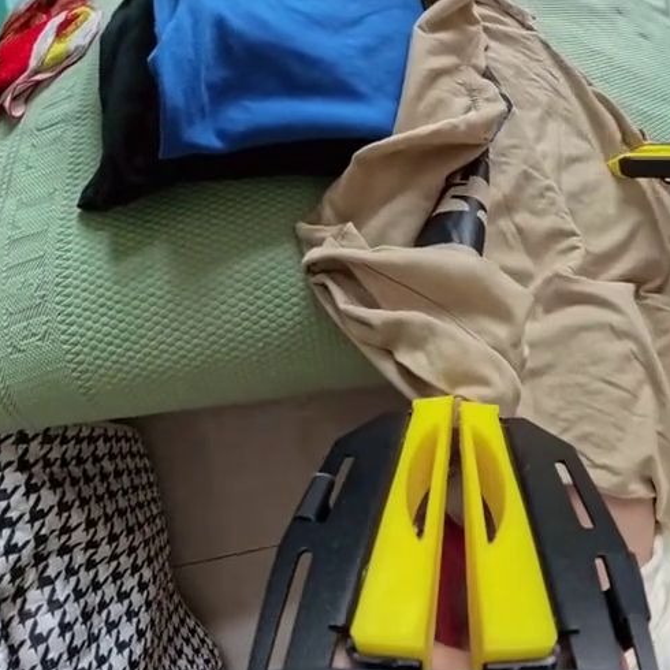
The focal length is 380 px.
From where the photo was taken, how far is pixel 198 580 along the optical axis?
0.655 m

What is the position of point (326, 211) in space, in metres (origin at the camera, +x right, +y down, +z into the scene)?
(-0.010, -0.095, 0.299)

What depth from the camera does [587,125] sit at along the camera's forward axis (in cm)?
34.8

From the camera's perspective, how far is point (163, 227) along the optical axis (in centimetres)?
30.4

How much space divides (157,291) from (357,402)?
0.525 meters

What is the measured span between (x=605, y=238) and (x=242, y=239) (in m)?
0.338

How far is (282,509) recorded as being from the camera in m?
0.700

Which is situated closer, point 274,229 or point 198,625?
point 274,229

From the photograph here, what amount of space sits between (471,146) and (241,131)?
164mm

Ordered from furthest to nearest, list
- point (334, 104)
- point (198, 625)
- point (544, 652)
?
point (198, 625) → point (334, 104) → point (544, 652)

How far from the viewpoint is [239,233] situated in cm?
30.9

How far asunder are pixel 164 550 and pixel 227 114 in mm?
614

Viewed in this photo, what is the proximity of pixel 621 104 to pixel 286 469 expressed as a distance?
0.825 metres

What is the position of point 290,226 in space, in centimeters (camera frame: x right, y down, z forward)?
(-3.8, -8.8, 31.5)

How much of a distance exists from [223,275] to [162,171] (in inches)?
3.71

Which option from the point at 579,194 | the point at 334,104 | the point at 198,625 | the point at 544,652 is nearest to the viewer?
the point at 544,652

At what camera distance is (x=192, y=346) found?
1.004 ft

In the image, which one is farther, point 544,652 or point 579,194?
point 579,194

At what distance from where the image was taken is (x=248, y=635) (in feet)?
2.067

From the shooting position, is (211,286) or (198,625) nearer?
(211,286)

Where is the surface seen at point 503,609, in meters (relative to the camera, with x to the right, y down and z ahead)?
(0.028, 0.050, 0.053)

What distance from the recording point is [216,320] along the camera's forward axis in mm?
305

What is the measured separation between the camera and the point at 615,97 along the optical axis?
397 millimetres
